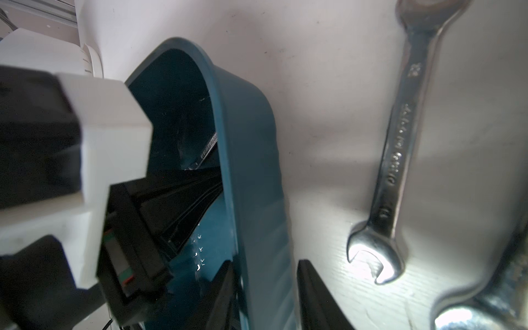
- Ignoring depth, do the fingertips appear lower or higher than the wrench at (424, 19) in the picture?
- Lower.
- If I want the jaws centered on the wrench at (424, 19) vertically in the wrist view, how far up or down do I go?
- Up: 10.5 centimetres.
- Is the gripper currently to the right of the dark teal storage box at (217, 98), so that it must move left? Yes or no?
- Yes.
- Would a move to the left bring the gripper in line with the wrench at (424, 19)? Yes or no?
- No.
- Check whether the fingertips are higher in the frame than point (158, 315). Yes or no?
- Yes.
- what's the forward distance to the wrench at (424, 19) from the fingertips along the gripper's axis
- 4.3 centimetres.
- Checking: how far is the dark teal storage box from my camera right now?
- 8.7 centimetres.
